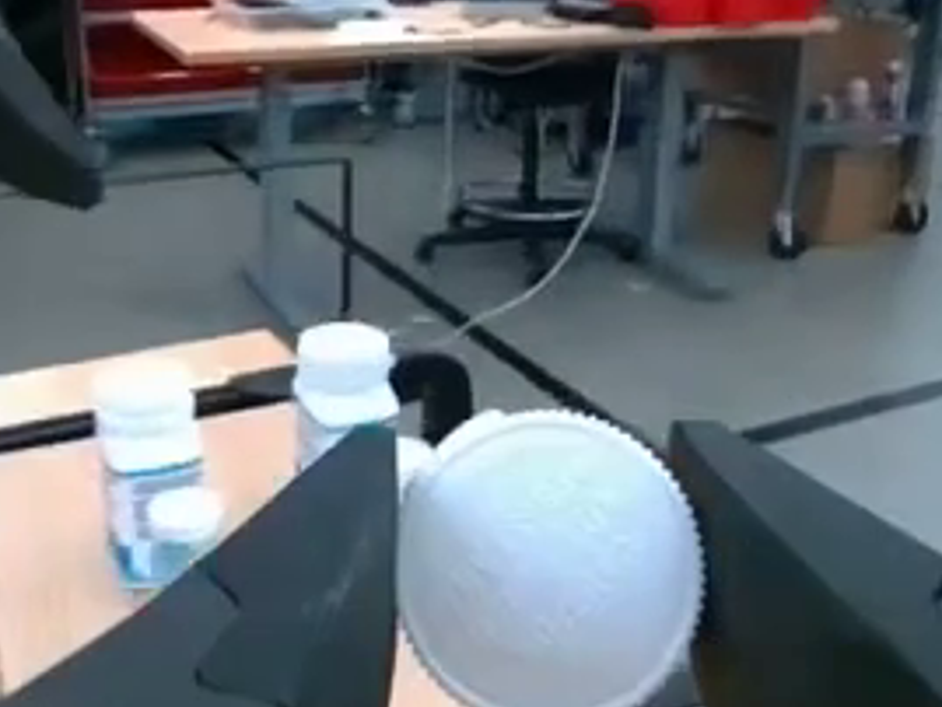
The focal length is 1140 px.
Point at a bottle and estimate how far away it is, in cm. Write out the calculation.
Pixel: (348, 358)
Edges: (295, 398), (393, 393)
Apparent size = √((393 − 295)² + (398 − 393)²) = 98 px
Actual size ≈ 4.2 cm
Depth = focal length × actual size / apparent size = 1140 × 4.2 / 98 = 48.9 cm
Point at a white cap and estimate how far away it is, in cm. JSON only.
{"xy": [548, 540], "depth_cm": 9.3}
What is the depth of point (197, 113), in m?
4.34
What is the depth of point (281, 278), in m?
3.19
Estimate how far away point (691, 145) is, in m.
3.87
